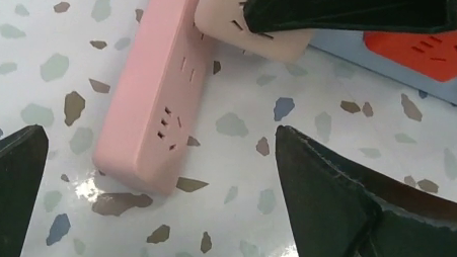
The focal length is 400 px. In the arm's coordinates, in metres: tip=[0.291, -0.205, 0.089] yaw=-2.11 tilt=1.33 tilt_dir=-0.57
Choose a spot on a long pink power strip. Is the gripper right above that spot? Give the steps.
Long pink power strip: at (149, 122)
Where the gripper would land: (152, 161)
Error right in the image ≈ -0.003 m
Error up in the image ≈ 0.016 m
Image right, in the arm's axes = (cos(yaw), sin(yaw)) = (cos(-2.11), sin(-2.11)) = (-0.513, -0.858)
Image up, in the arm's axes = (-sin(yaw), cos(yaw)) = (0.858, -0.513)
Move = error right × image right + error up × image up = -0.003 × (-0.513, -0.858) + 0.016 × (0.858, -0.513) = (0.015, -0.006) m
New position = tip + move = (0.291, -0.205) + (0.015, -0.006) = (0.306, -0.211) m
Distance to move = √(0.015² + (-0.006)²) = 0.016 m
Lined up (within 0.02 m)? 0.016 < 0.02, so yes
